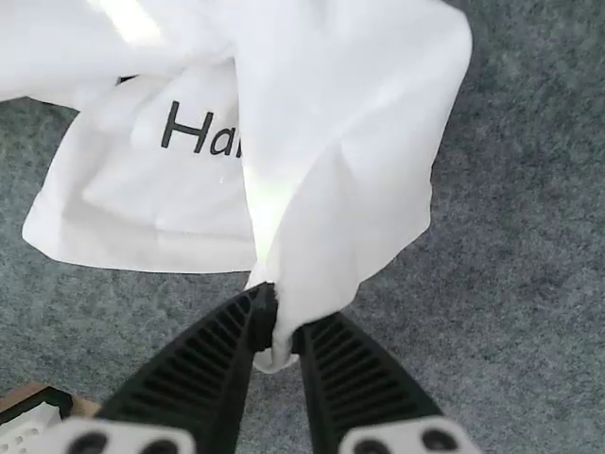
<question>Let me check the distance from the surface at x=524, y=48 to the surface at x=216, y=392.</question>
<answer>approx. 0.190 m</answer>
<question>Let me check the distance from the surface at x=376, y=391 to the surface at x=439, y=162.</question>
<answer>approx. 0.143 m</answer>
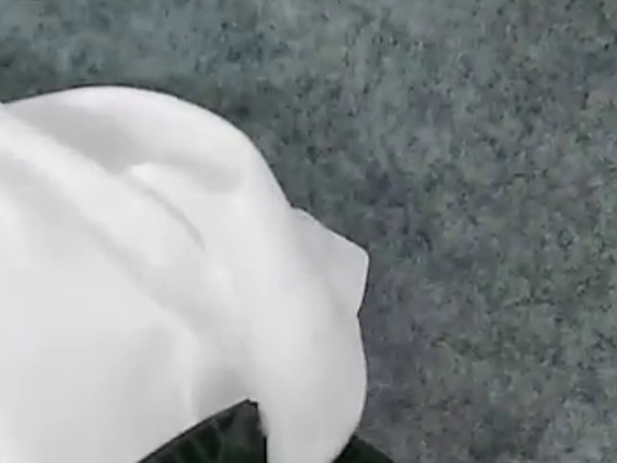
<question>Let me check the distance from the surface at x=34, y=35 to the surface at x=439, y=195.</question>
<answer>approx. 0.091 m</answer>
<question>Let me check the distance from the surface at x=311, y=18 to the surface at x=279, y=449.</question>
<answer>approx. 0.095 m</answer>
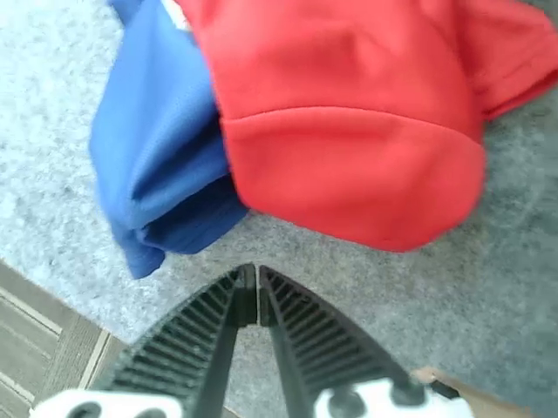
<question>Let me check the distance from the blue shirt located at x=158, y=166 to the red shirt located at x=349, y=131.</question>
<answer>approx. 0.073 m</answer>
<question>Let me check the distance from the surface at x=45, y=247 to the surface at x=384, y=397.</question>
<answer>approx. 0.296 m</answer>
